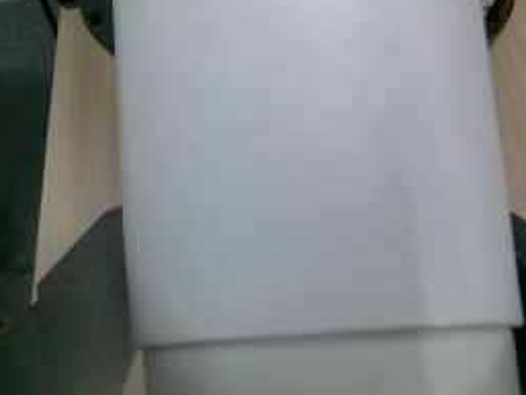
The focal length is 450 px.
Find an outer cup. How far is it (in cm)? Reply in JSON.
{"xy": [297, 142], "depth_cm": 6.6}
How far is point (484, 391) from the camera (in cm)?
6.7
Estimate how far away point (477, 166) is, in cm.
7.3
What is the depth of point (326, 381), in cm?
6.3
